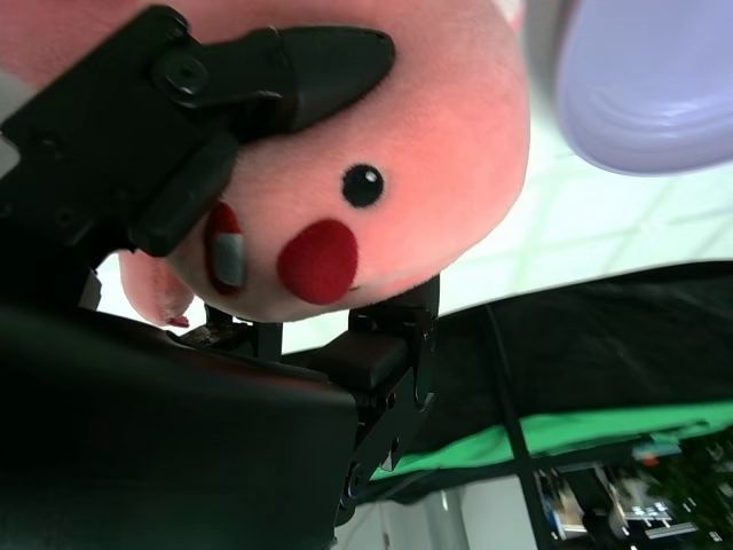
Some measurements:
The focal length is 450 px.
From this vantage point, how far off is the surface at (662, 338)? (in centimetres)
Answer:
73.4 centimetres
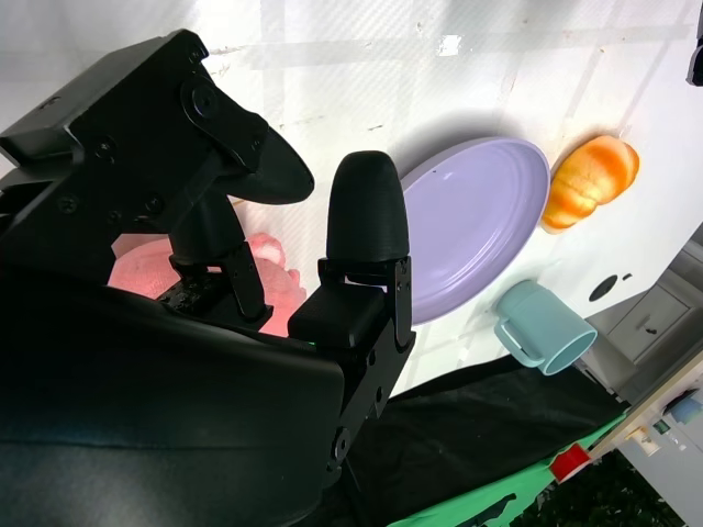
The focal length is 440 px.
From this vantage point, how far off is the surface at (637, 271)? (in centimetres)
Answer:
73.6 centimetres
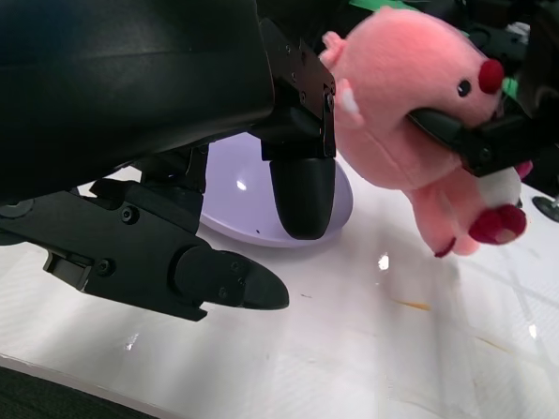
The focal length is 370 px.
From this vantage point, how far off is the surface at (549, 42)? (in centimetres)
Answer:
19.5 centimetres
